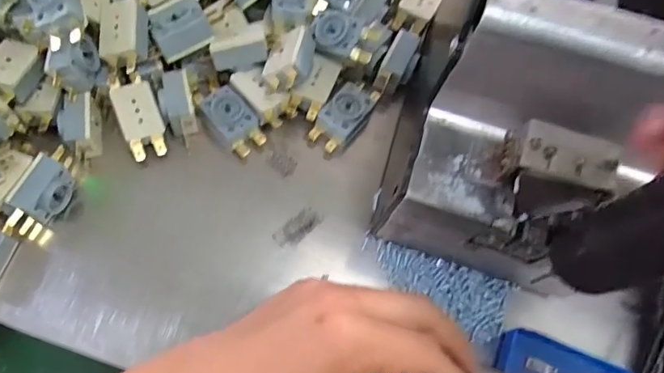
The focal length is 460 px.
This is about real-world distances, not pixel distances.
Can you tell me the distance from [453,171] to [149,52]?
0.700 feet

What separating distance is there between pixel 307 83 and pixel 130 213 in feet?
0.500

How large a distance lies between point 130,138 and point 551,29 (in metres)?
0.243

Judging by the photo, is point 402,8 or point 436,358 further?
point 402,8

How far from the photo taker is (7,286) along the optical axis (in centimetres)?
26.4

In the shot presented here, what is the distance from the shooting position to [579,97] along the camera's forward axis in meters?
0.229

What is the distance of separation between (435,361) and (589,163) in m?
0.116

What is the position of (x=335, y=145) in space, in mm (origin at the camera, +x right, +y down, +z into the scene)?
(1, -28, 328)

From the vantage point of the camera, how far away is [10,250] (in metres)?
0.264

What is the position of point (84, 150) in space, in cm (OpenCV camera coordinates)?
(-16.4, -2.4, 28.9)

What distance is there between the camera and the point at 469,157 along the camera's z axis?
0.252 meters

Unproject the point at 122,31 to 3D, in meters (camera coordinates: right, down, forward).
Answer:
(-0.137, -0.101, 0.292)

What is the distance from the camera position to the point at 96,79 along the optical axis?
0.982ft

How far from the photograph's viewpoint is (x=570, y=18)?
20.9 cm

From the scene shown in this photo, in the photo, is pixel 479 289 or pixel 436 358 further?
pixel 479 289

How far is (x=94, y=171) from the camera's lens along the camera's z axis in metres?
0.305

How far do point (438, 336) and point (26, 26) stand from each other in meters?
0.303

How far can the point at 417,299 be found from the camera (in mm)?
240

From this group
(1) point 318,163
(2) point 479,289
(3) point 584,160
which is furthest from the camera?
(1) point 318,163

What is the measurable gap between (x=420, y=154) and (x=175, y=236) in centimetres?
16.5

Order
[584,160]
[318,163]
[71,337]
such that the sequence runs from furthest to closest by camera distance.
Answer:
[318,163] → [71,337] → [584,160]

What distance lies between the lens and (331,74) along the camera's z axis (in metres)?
0.335

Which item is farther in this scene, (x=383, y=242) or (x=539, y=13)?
(x=383, y=242)
